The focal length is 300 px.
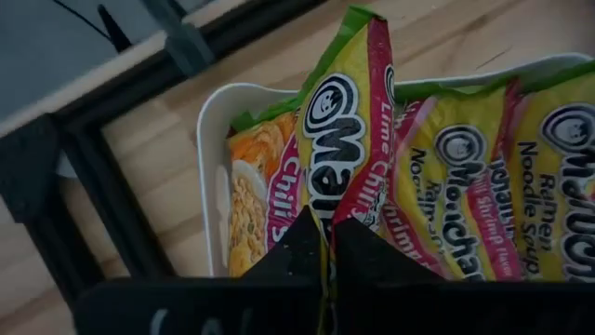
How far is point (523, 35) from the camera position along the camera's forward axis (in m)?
0.213

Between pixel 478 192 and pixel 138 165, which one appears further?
pixel 138 165

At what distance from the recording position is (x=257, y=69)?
22.4 centimetres

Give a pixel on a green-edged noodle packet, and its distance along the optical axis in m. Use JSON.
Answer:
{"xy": [349, 140], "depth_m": 0.092}

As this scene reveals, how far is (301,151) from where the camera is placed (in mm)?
102

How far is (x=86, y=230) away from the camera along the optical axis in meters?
0.235

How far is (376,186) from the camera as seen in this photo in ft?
0.309

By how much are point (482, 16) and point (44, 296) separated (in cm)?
40.0

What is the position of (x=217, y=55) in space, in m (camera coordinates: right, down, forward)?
(-0.060, -0.083, 0.216)

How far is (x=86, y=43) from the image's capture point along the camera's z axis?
3.541ft

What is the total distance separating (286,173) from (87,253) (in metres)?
0.206

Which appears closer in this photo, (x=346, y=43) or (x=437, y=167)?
(x=346, y=43)

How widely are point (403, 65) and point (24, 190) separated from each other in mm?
291

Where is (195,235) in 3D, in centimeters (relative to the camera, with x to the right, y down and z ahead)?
(-8.1, 5.0, 23.2)

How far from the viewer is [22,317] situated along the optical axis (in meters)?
0.243

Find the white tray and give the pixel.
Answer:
(211,177)

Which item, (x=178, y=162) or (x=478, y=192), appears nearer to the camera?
(x=478, y=192)

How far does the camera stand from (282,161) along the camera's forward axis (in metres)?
0.124

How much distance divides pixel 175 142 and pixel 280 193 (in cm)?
14.4
